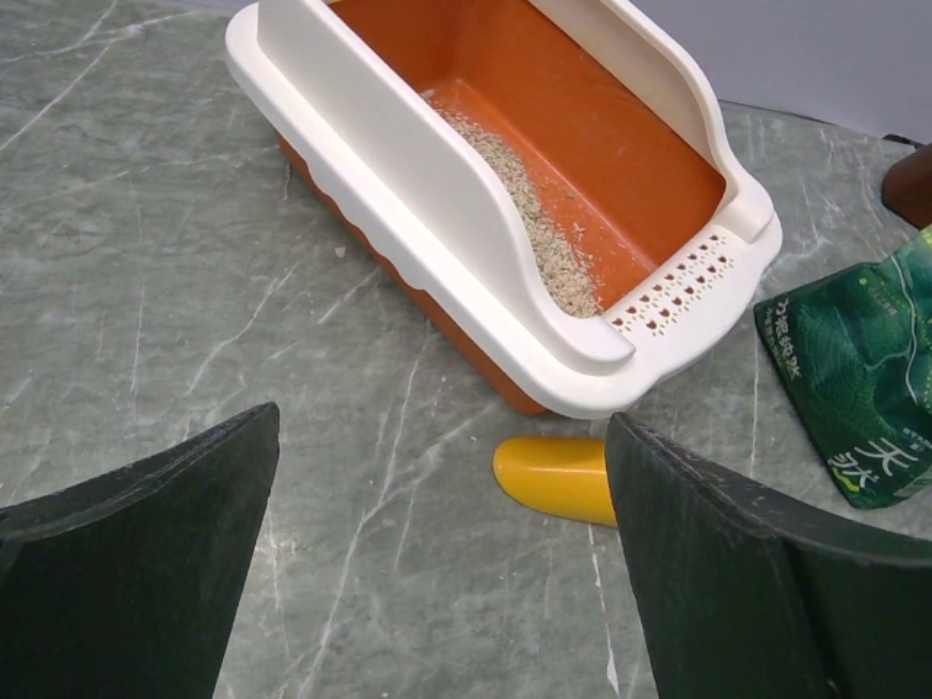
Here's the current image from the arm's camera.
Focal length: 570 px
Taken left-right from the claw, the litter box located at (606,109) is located 12.5 centimeters to the right.
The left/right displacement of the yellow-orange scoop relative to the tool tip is 6.8 centimeters to the right.
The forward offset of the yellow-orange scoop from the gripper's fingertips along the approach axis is 10.6 centimeters.
